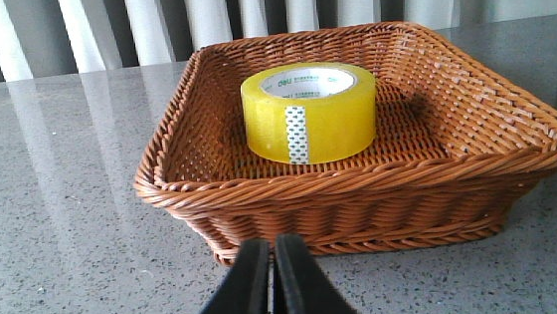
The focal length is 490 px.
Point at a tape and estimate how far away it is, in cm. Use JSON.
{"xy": [308, 112], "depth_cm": 36.2}
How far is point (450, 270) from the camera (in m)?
0.27
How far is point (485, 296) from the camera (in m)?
0.25
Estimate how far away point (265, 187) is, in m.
0.24
